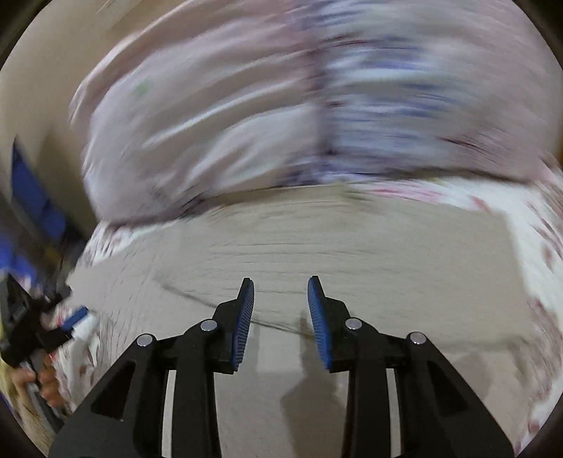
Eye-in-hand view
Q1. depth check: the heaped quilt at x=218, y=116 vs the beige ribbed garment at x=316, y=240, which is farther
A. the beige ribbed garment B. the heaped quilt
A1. B

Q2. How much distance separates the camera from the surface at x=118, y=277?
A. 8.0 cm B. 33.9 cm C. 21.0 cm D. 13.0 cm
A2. C

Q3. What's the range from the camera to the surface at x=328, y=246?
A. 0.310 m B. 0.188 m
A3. B

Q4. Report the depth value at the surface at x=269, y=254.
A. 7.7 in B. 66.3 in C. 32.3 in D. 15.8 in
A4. A

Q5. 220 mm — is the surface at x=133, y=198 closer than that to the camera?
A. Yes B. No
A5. B

